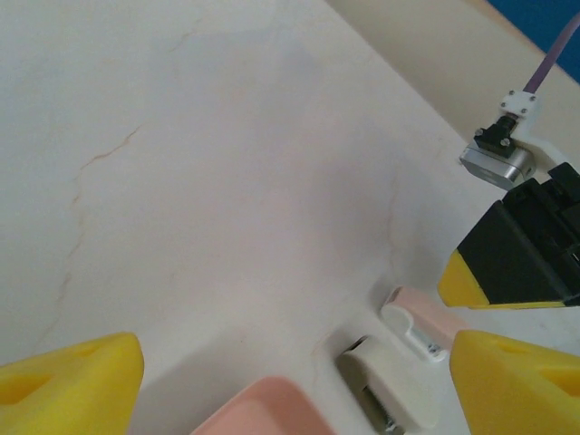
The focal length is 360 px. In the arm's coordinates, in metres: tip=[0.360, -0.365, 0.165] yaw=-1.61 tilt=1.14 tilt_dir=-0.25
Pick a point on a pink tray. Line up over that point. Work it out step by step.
Pink tray: at (273, 407)
Spot straight below the gripper: (189, 419)
Error right in the picture ≈ 0.047 m
Error up in the picture ≈ 0.008 m
Picture right, in the arm's axes = (cos(yaw), sin(yaw)) = (cos(-1.61), sin(-1.61)) = (-0.039, -0.999)
Picture up, in the arm's axes = (-sin(yaw), cos(yaw)) = (0.999, -0.039)
Move = error right · picture right + error up · picture up = 0.047 · (-0.039, -0.999) + 0.008 · (0.999, -0.039) = (0.006, -0.047) m
Target = tip + move = (0.360, -0.365) + (0.006, -0.047) = (0.366, -0.412) m
Length of the move = √(0.006² + (-0.047)²) = 0.047 m
Lined up to begin with (within 0.02 m)? 0.047 ≥ 0.02, so no
